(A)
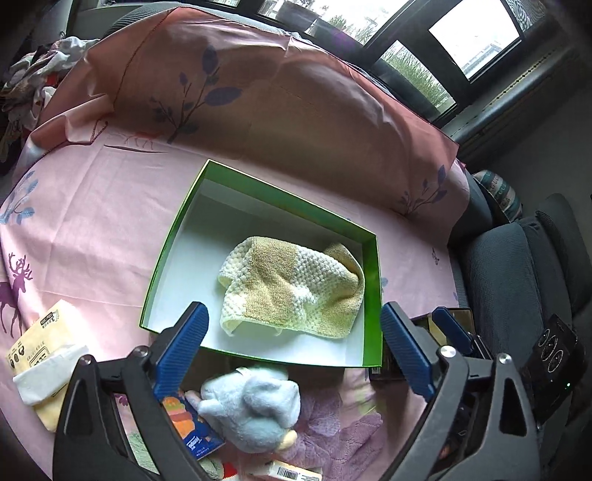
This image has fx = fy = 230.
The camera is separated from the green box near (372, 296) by 30.8 cm.
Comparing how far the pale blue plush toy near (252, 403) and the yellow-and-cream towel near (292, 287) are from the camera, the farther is the yellow-and-cream towel.
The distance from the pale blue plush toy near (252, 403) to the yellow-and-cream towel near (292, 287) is 14.8 cm.
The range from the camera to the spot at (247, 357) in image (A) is 17.8 cm.
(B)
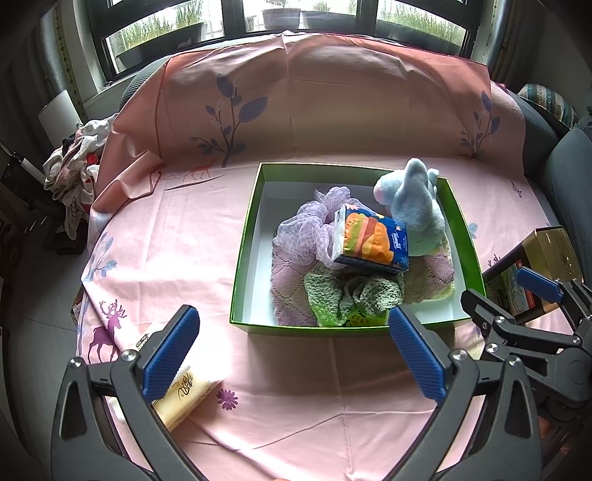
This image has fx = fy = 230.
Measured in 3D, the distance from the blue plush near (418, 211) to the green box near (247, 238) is 18.1 cm.
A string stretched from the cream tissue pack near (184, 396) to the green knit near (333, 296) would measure 17.8 cm.
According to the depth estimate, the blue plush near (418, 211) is 20.7 cm from the camera.
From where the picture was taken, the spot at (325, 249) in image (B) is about 20.1 cm away.
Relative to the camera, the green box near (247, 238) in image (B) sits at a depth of 23.6 cm.
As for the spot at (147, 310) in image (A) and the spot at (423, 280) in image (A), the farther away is the spot at (423, 280) in image (A).
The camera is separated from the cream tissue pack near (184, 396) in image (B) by 16.1 cm.
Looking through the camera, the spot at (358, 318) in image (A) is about 31.2 cm away.
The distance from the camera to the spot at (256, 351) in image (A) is 24.6 cm.
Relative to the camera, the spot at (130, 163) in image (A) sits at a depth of 25.6 cm.
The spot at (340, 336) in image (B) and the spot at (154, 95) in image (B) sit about 51.3 cm from each other.
